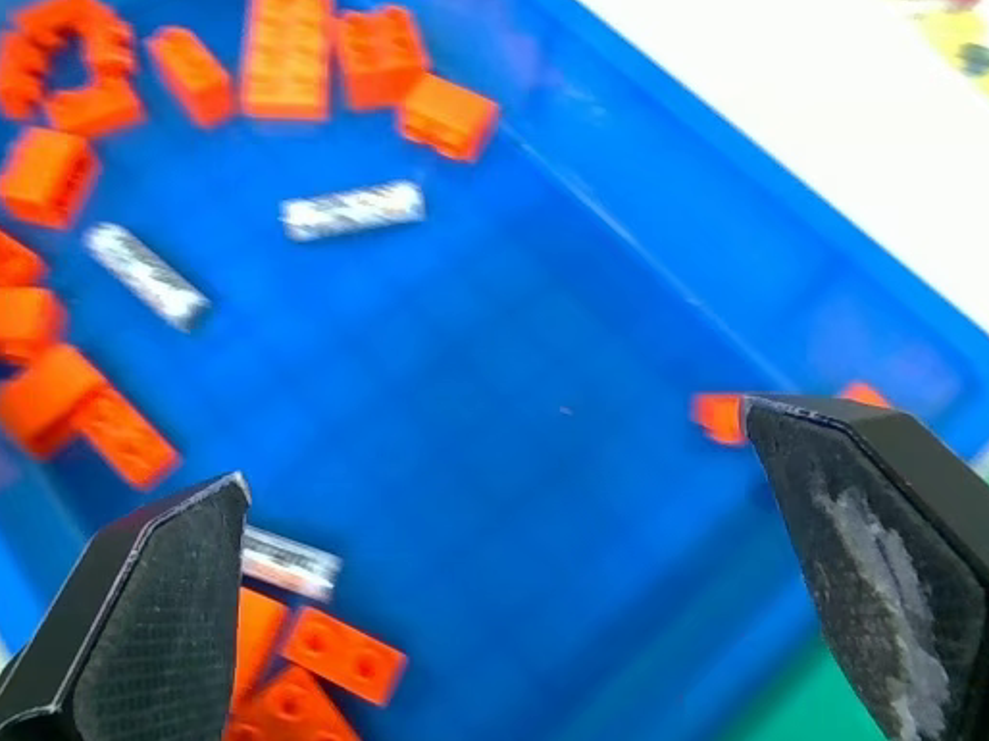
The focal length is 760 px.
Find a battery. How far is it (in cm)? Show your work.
Pixel: (383, 204)
Endpoints: (284, 223), (422, 198)
Span in pixels = √((422 − 284)² + (223 − 198)²) = 140 px
Actual span ≈ 4.9 cm
Distance from the camera = focal length × actual span ÷ span in pixels = 760 × 4.9 ÷ 140 = 26.6 cm
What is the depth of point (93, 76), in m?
0.29
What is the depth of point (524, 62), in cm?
25.8
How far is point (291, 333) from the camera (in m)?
0.25
